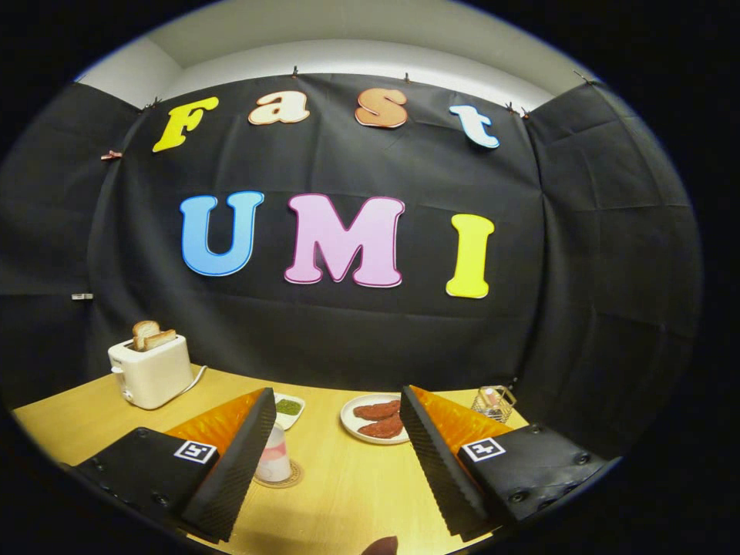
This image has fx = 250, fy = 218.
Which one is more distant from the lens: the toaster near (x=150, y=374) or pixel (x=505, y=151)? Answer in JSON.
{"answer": "pixel (x=505, y=151)"}
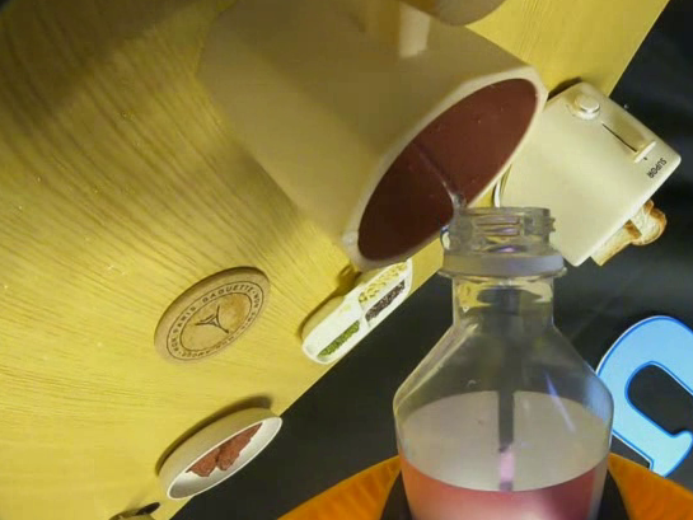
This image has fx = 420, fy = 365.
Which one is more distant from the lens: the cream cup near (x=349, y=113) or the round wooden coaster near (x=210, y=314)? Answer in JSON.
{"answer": "round wooden coaster"}
